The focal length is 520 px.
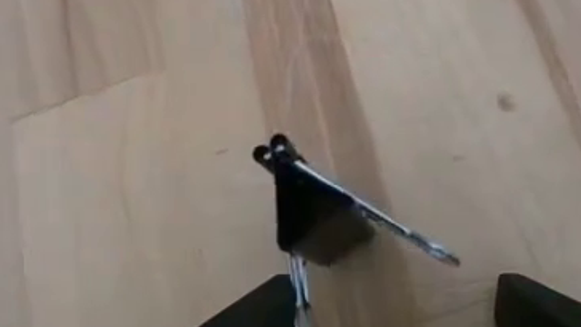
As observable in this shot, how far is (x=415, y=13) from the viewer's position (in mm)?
128

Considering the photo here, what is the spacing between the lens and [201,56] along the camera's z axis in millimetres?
140

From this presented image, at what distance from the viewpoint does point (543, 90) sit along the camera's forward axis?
0.114 m

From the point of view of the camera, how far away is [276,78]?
0.435 ft

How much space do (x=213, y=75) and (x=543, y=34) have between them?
82mm

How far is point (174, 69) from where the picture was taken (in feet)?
0.463

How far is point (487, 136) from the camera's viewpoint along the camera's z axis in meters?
0.115

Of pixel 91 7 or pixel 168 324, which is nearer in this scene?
pixel 168 324

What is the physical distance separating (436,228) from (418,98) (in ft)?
0.104

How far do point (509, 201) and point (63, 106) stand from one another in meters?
0.118

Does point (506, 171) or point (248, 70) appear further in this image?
point (248, 70)

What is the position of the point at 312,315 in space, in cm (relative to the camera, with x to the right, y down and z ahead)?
(0.5, 3.4, 11.4)

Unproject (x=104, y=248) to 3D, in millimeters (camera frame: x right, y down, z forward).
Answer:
(-46, 21, 132)

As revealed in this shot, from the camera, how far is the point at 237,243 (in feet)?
0.404

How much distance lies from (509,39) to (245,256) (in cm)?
8.1

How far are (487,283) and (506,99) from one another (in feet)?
0.139

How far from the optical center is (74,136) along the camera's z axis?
0.143 m

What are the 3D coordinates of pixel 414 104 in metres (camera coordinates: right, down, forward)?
(0.029, -0.014, 0.121)

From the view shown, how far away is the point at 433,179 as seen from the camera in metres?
0.115

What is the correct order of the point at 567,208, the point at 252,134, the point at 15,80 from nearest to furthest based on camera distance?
the point at 567,208 → the point at 252,134 → the point at 15,80

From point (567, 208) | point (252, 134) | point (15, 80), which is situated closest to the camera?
point (567, 208)

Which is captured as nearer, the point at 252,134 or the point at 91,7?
the point at 252,134
